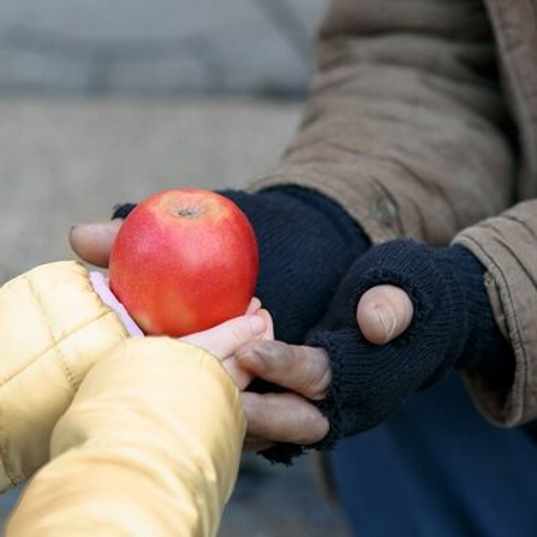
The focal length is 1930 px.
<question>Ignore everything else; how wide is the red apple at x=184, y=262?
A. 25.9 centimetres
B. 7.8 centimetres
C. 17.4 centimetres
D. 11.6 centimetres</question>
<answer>B</answer>
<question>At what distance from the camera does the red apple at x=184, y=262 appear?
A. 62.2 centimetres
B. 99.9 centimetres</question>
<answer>B</answer>
